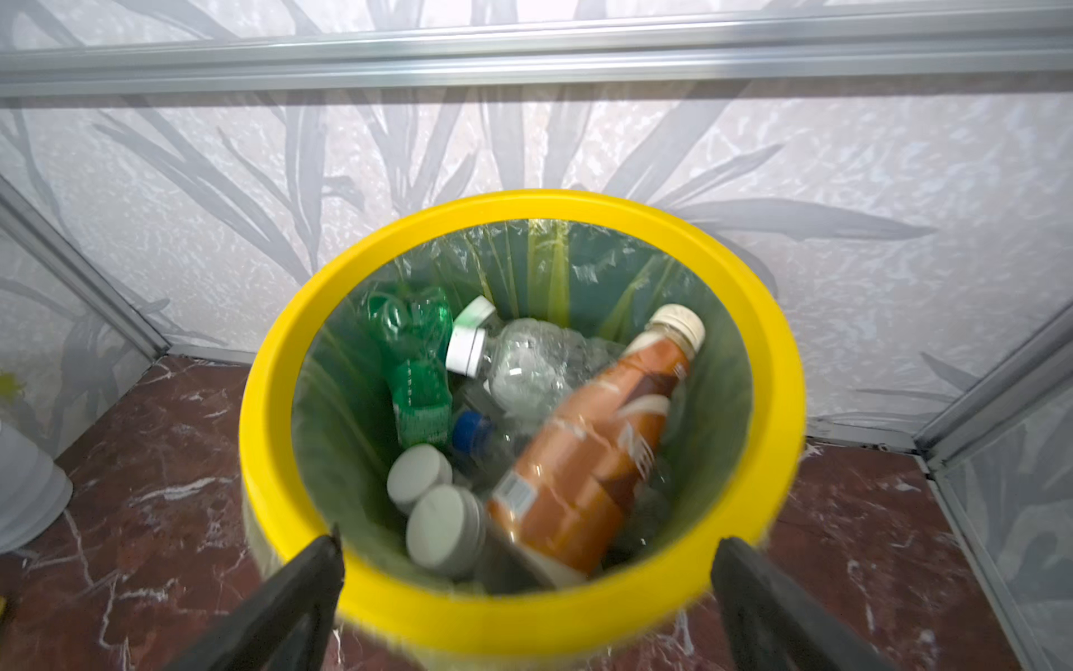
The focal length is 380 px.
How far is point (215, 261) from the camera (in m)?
0.53
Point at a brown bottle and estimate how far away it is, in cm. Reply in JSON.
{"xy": [560, 504], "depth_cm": 16.9}
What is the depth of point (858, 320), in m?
0.39
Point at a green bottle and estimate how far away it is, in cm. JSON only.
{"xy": [411, 317], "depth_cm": 26.6}
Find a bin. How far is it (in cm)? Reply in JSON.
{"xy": [579, 259], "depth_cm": 30.5}
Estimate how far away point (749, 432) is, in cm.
16.2
